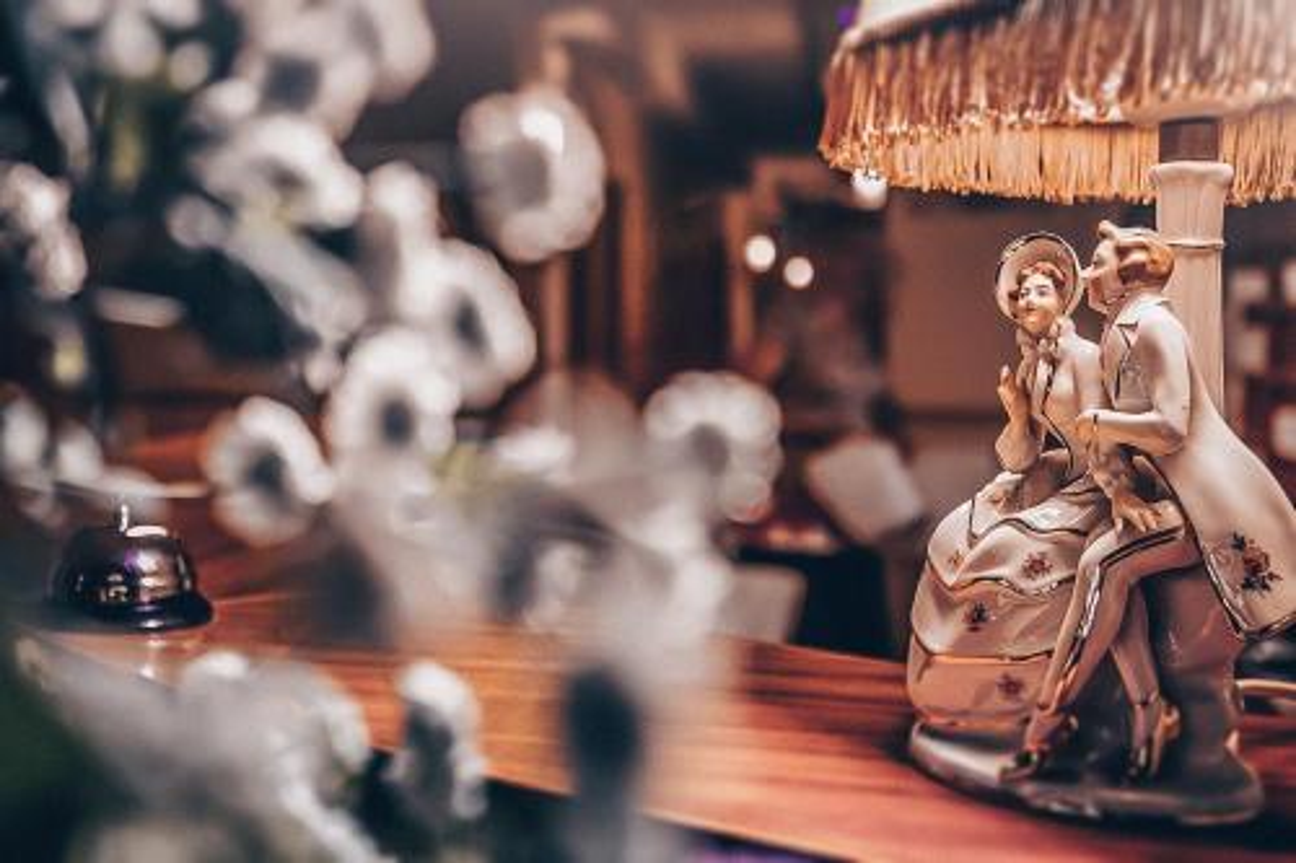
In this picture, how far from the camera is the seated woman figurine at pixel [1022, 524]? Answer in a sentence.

In this image, the depth of the seated woman figurine at pixel [1022, 524] is roughly 80.8 cm.

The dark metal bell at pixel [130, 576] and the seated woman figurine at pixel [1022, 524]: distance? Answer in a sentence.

Measured point to point, the dark metal bell at pixel [130, 576] and the seated woman figurine at pixel [1022, 524] are 44.1 cm apart.

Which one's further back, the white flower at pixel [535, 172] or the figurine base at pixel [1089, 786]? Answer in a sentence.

Seen from the camera, of the white flower at pixel [535, 172] and the figurine base at pixel [1089, 786] the further one is the figurine base.

